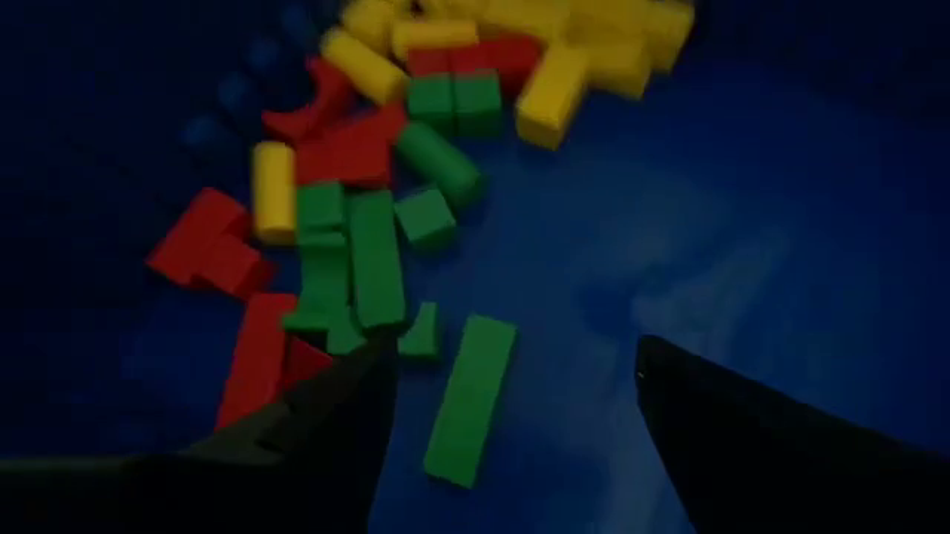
* **the yellow block near (549, 103) L/R of the jaws:** right
* **the red block near (215, 217) camera distance:** 0.305 m
* **range to the green plastic block near (463, 420) from gripper tips:** 0.169 m
* **the yellow block near (549, 103) approach depth from the gripper tips:** 0.234 m
* **the red block near (215, 217) left-right offset relative to the gripper:** left: 0.179 m
